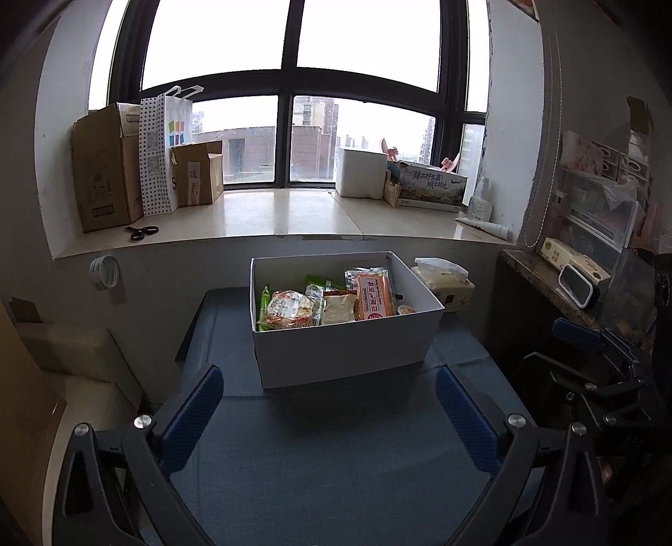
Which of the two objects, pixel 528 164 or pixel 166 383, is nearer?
pixel 528 164

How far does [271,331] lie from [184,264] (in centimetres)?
37.1

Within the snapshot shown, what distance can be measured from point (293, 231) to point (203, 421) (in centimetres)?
52.3

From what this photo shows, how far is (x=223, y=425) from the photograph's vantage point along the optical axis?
0.304 meters

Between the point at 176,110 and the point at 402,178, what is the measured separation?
83.3 centimetres

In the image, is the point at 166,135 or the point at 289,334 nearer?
the point at 289,334

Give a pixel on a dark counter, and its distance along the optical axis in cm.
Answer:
(550, 285), 50.7 cm

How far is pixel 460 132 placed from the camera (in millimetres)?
906

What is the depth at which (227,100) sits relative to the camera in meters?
0.767

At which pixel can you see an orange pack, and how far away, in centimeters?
(374,294), 44.4 centimeters

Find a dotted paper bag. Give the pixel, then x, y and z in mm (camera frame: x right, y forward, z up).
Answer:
(163, 151), at (-510, 576, 424)

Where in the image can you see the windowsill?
(285, 218)

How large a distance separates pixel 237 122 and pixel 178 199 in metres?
0.417

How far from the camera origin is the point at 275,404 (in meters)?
0.348

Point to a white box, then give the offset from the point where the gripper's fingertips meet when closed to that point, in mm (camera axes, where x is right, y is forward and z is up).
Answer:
(361,178), offset (108, 739, 441)

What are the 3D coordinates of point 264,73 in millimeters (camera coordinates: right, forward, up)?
(-262, 719, 852)

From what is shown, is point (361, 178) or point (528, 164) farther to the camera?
point (361, 178)

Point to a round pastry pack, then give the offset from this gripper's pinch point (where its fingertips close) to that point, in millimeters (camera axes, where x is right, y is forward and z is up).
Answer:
(289, 308), offset (-65, 265, 7)

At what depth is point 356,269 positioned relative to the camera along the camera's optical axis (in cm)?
48.9

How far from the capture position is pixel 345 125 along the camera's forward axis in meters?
0.934

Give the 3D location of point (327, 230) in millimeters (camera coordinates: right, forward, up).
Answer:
(-9, 590, 140)

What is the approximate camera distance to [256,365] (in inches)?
15.97

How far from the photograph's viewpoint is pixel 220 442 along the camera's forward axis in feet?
0.924
